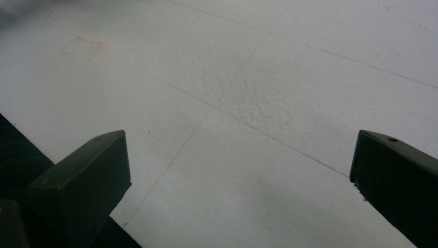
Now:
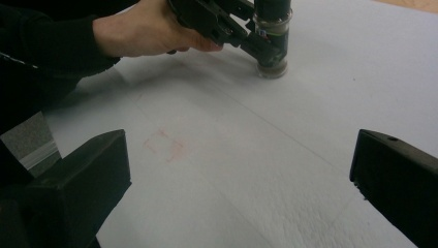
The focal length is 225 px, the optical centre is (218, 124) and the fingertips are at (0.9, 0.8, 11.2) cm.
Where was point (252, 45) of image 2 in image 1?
out of view
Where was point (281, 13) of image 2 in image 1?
out of view
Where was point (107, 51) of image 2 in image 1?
out of view
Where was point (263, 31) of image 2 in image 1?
out of view
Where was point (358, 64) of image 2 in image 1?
out of view
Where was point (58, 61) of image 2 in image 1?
out of view
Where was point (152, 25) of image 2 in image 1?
out of view
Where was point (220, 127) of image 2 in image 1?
[138, 20]
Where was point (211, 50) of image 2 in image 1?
out of view
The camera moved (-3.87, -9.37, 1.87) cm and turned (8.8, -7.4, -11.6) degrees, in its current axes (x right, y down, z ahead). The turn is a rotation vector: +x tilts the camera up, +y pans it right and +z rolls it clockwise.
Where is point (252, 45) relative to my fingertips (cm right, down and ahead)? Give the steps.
Same point in image 1: out of view, so can't triangulate
Estimated depth ≈ 24.6 cm
Right of the camera = (x - centre x) × depth / focal length = (252 - 218) × 24.6 / 225 = 3.7 cm
Down from the camera = (y - centre y) × depth / focal length = (45 - 124) × 24.6 / 225 = -8.6 cm
Offset = (right, down, depth) - fingertips = (3.7, -8.6, 24.6) - (0.9, 0.8, 11.2) = (2.8, -9.4, 13.4) cm
If I closed now, would that point be between the fingertips? no
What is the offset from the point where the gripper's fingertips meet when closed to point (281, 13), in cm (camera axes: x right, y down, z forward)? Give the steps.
Same point in image 1: out of view, so can't triangulate
Estimated depth ≈ 22.5 cm
Right of the camera = (x - centre x) × depth / focal length = (281 - 218) × 22.5 / 225 = 6.3 cm
Down from the camera = (y - centre y) × depth / focal length = (13 - 124) × 22.5 / 225 = -11.1 cm
Offset = (right, down, depth) - fingertips = (6.3, -11.1, 22.5) - (0.9, 0.8, 11.2) = (5.4, -11.9, 11.3) cm
If I closed now, would that point be between the fingertips? no
